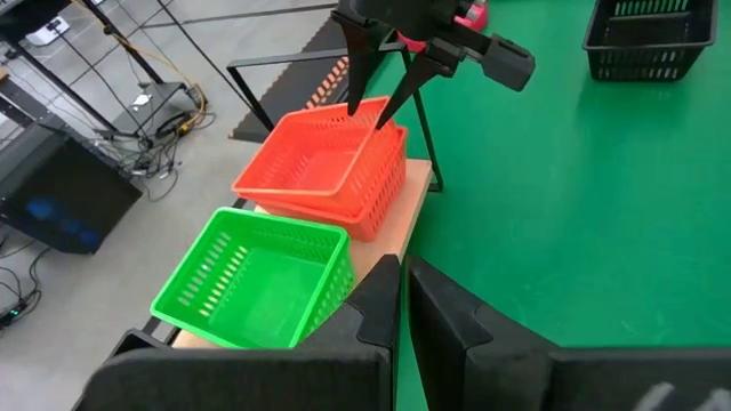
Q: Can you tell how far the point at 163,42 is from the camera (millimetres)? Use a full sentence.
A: The point at 163,42 is at a depth of 3570 mm.
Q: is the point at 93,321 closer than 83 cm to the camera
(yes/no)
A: No
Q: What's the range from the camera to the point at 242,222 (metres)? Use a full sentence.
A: In camera coordinates, the point at 242,222 has a depth of 0.353 m.
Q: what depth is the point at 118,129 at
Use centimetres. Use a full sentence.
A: Measured from the camera, the point at 118,129 is 261.3 cm away.
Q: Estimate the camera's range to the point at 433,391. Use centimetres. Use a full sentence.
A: The estimated depth of the point at 433,391 from the camera is 7.4 cm.
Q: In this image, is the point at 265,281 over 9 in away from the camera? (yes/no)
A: Yes
